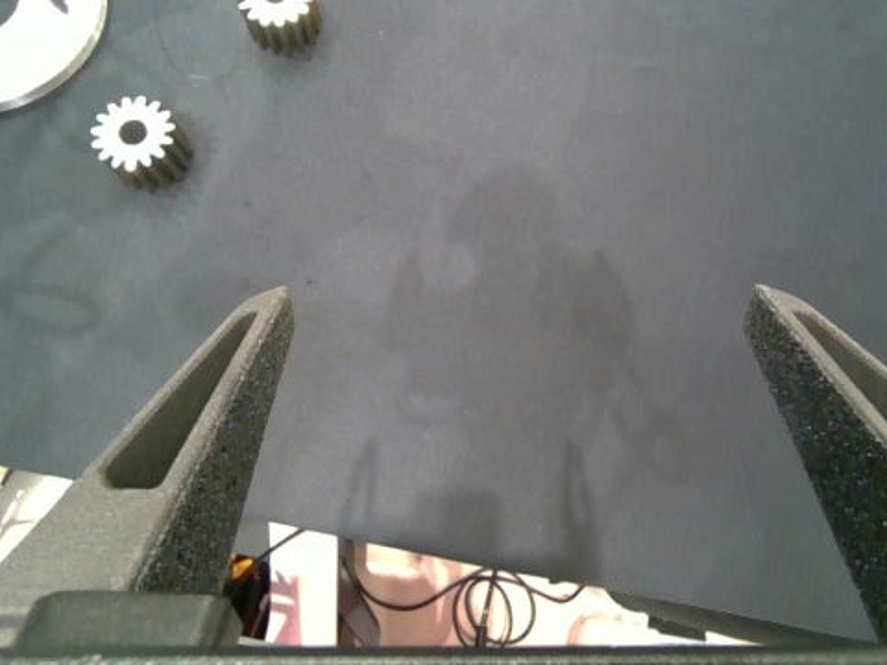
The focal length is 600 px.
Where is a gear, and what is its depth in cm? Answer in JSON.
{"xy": [143, 141], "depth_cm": 30.7}
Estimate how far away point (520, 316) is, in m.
0.32
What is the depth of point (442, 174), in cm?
33.8
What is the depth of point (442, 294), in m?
0.32
